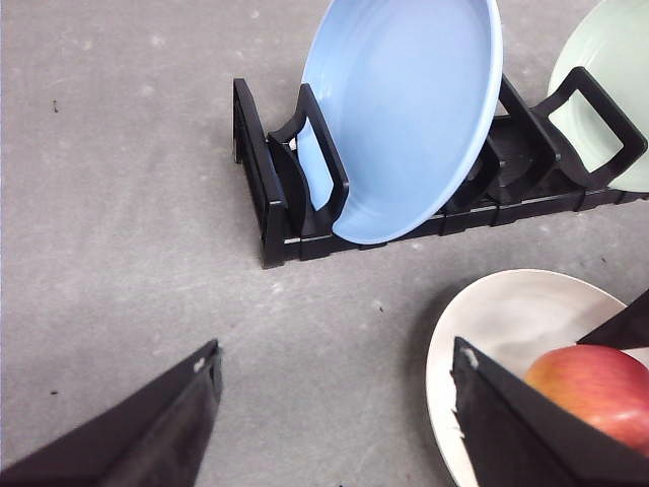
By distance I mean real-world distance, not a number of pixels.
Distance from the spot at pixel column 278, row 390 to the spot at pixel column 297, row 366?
2.0 cm.
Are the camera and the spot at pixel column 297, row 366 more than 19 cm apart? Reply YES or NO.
YES.
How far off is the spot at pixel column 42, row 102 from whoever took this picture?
40.4 cm.
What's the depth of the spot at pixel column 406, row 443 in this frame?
30.0 cm.
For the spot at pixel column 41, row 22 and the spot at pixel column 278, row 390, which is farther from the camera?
The spot at pixel column 41, row 22.
